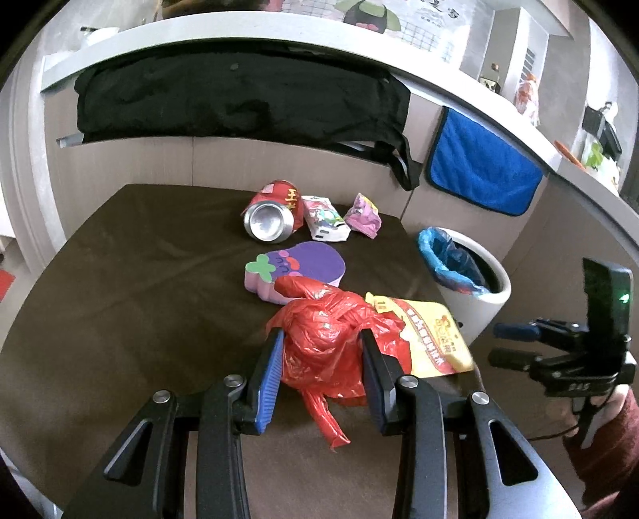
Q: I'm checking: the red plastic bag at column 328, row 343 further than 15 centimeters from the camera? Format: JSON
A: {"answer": false}
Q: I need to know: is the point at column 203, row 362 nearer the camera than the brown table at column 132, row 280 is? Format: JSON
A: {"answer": true}
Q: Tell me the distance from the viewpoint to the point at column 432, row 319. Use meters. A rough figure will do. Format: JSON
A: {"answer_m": 0.27}
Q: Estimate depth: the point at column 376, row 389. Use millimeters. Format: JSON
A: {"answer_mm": 74}
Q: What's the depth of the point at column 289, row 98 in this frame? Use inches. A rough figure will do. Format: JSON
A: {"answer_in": 13}
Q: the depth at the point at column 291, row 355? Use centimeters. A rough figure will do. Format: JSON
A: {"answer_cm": 11}
